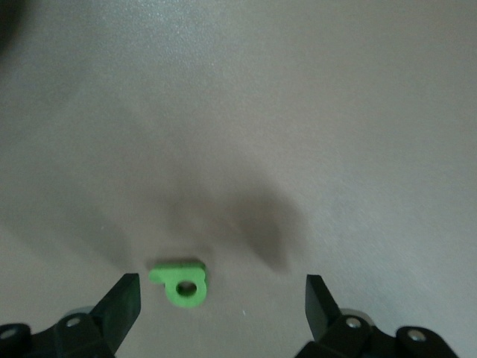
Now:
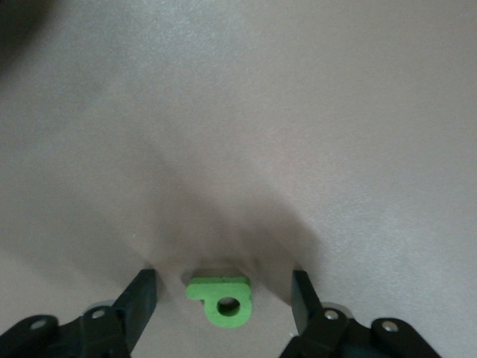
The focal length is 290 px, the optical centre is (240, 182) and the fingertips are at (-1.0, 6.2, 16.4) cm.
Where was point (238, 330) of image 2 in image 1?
[195, 310]
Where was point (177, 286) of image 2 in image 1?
[142, 272]
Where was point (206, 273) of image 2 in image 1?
[168, 259]
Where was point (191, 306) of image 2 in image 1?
[155, 289]
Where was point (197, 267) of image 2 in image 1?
[160, 254]
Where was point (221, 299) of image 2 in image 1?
[179, 282]
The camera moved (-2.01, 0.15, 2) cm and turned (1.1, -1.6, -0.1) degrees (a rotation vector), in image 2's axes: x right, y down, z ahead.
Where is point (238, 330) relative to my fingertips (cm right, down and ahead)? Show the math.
Match in image 1: (195, 310)
Lens distortion: small
With the camera's turn undone = (195, 310) rotated by (-1.1, 1.6, 0.1) degrees = (203, 316)
Parallax in x = 203 - 238 = -35 px
Pixels from centre = 203 - 240 = -37 px
Depth = (focal length * move right - pixels from centre * move ahead) / parallax = (290 * (-2.01) - (-37) * 2) / (-35) = (-582.9 - (-74)) / (-35) = -508.9 / (-35) = 14.5 cm
Right of the camera = (x - centre x) * depth / focal length = (238 - 240) * 14.5 / 290 = -0.1 cm
Down from the camera = (y - centre y) * depth / focal length = (330 - 182) * 14.5 / 290 = 7.4 cm
From the fingertips = (right, down, depth) - fingertips = (-0.1, 7.4, 14.5) - (-1.0, 6.2, 16.4) = (0.9, 1.2, -1.9) cm
Between the fingers? maybe
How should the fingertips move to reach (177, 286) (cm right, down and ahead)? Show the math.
Match in image 1: (142, 272)
Lens distortion: small
With the camera's turn undone = (142, 272) rotated by (-1.1, 1.6, 0.1) degrees = (150, 277)
Parallax in x = 150 - 177 = -27 px
Pixels from centre = 150 - 240 = -90 px
Depth = (focal length * move right - pixels from centre * move ahead) / parallax = (290 * (-2.01) - (-90) * 2) / (-27) = (-582.9 - (-180)) / (-27) = -402.9 / (-27) = 14.9 cm
Right of the camera = (x - centre x) * depth / focal length = (177 - 240) * 14.9 / 290 = -3.2 cm
Down from the camera = (y - centre y) * depth / focal length = (286 - 182) * 14.9 / 290 = 5.3 cm
From the fingertips = (right, down, depth) - fingertips = (-3.2, 5.3, 14.9) - (-1.0, 6.2, 16.4) = (-2.2, -0.9, -1.5) cm
Between the fingers? maybe
